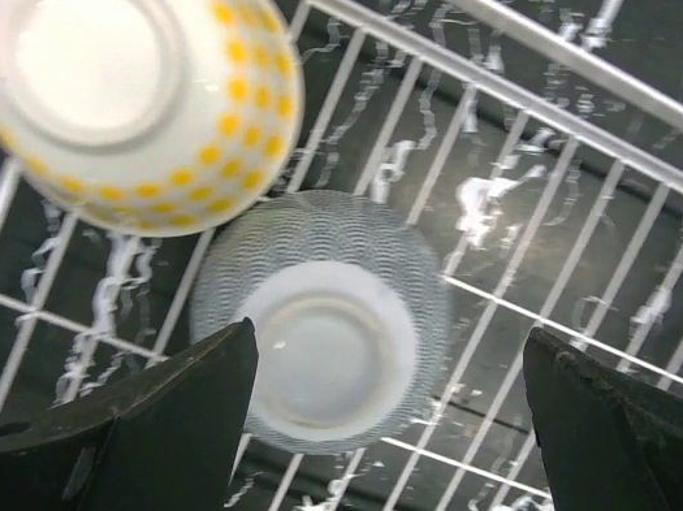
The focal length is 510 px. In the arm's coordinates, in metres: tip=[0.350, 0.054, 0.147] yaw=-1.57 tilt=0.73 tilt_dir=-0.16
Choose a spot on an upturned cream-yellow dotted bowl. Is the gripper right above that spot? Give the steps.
Upturned cream-yellow dotted bowl: pixel (130, 85)
Spot straight below the gripper: (375, 308)
Gap right in the picture ≈ -0.077 m
Gap up in the picture ≈ 0.075 m
Picture right, in the arm's axes = (cos(yaw), sin(yaw)) = (cos(-1.57), sin(-1.57)) = (0.001, -1.000)
Picture up, in the arm's axes = (-sin(yaw), cos(yaw)) = (1.000, 0.001)
Move = gap right · picture right + gap up · picture up = -0.077 · (0.001, -1.000) + 0.075 · (1.000, 0.001) = (0.075, 0.077) m
Target = tip + move = (0.350, 0.054) + (0.075, 0.077) = (0.425, 0.131) m
Length of the move = √(0.075² + 0.077²) = 0.107 m
Lined up (within 0.02 m)? 0.107 ≥ 0.02, so no
